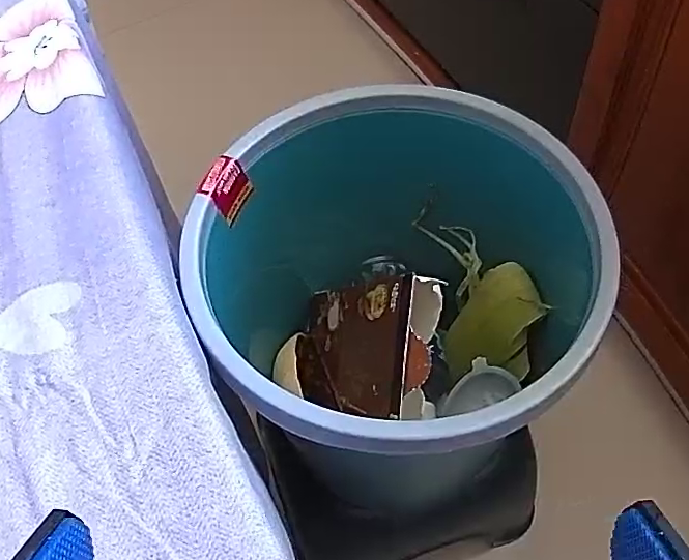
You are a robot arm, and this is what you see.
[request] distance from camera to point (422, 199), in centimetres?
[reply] 46.2 centimetres.
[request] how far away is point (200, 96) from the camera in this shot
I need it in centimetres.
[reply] 106.7 centimetres.
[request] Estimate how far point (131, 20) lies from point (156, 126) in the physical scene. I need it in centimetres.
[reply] 38.0 centimetres.
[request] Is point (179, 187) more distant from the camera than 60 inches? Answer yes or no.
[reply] No.
